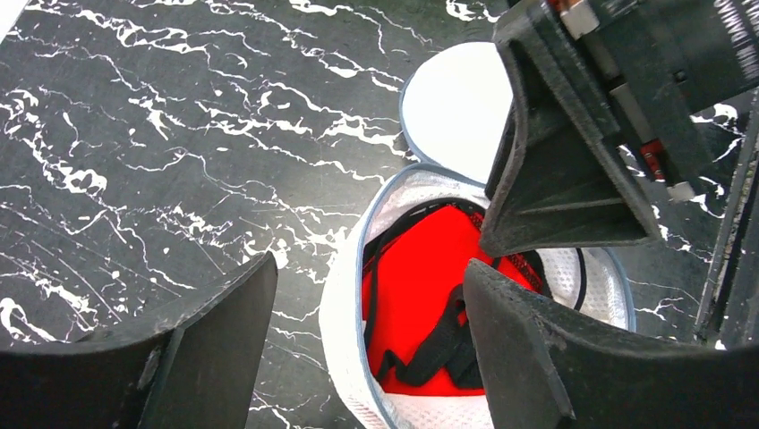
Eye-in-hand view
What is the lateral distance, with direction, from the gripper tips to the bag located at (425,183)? right 3.4 cm
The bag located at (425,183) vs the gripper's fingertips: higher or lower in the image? higher
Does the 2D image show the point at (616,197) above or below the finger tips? above
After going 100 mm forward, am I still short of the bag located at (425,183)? nope
